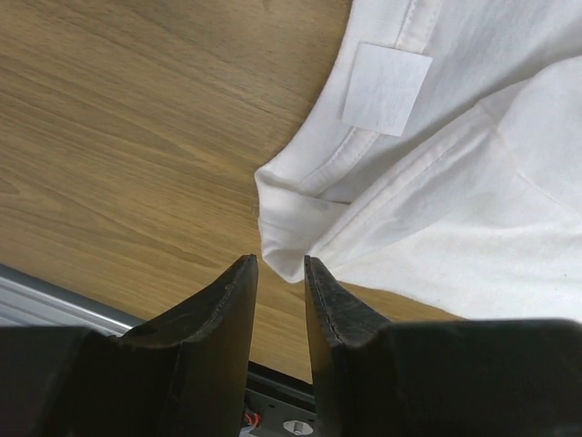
Is the small square label narrow enough to fit in the gripper, which opens to 1 centimeter?
A. No
B. Yes
A.

Given the location of the cream-white t-shirt at (453,214), what camera-frame translation (left/right, up/down, forward/back) would bring the small square label at (388,76) to it?
A. left by 4 centimeters, down by 5 centimeters, forward by 3 centimeters
B. right by 4 centimeters, down by 5 centimeters, forward by 3 centimeters
C. right by 4 centimeters, up by 5 centimeters, forward by 3 centimeters
D. left by 4 centimeters, up by 5 centimeters, forward by 3 centimeters
B.

